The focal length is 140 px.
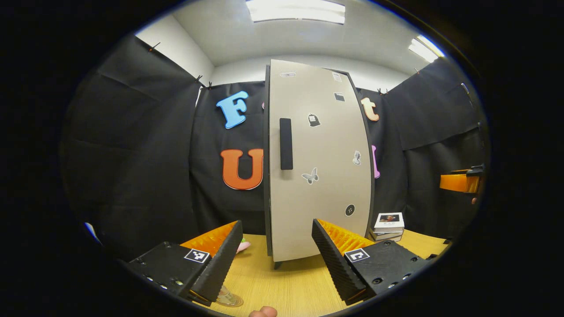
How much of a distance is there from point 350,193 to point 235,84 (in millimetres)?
1218

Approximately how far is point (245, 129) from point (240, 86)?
476 millimetres

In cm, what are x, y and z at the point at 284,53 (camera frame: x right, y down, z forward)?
(5.3, -167.0, 140.5)

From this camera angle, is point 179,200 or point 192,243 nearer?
point 192,243

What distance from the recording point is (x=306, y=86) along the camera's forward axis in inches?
16.26

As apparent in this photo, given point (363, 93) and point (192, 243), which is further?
point (363, 93)

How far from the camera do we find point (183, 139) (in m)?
0.765

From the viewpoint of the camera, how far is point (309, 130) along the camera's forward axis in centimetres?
38.6

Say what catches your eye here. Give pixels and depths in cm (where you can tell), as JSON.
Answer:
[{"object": "tall beige cabinet", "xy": [321, 176], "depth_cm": 37.2}, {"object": "pale wooden desk", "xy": [282, 290]}, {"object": "clear glass coaster", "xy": [229, 300]}]

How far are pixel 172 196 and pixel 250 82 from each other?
1.157m

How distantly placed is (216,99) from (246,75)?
0.767 meters

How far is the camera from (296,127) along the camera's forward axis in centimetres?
37.9

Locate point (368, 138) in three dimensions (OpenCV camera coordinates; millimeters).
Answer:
(313, -86, 430)

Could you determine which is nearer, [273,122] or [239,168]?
[273,122]

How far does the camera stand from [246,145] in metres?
0.904

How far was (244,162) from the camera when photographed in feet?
2.861

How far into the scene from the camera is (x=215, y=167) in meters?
0.865

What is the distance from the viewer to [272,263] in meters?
0.432
